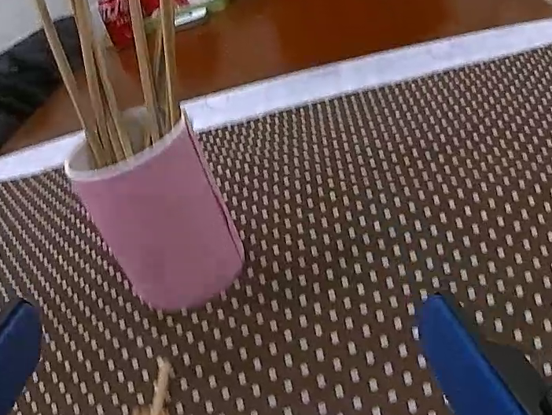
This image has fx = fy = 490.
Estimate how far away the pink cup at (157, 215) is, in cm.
29.8
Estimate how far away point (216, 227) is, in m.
0.299
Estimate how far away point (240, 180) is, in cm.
40.7
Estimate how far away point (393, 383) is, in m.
0.210
